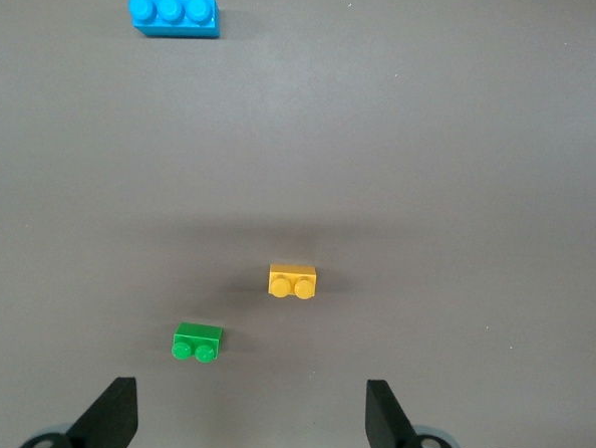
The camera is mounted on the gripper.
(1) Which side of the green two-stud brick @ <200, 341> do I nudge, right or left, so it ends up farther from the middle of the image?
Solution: right
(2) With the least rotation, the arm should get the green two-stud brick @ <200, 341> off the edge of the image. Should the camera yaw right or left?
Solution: right
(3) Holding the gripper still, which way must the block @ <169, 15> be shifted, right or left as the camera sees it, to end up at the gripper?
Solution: right
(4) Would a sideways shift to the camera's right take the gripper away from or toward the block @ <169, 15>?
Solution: away from
